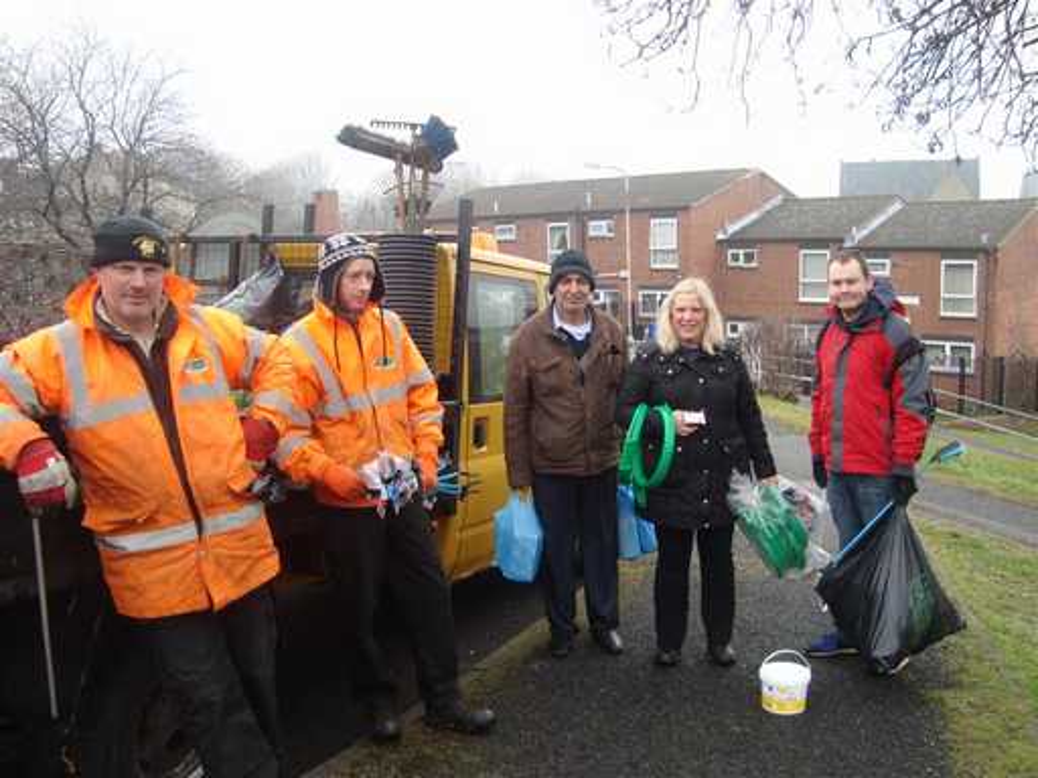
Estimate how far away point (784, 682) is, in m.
3.81
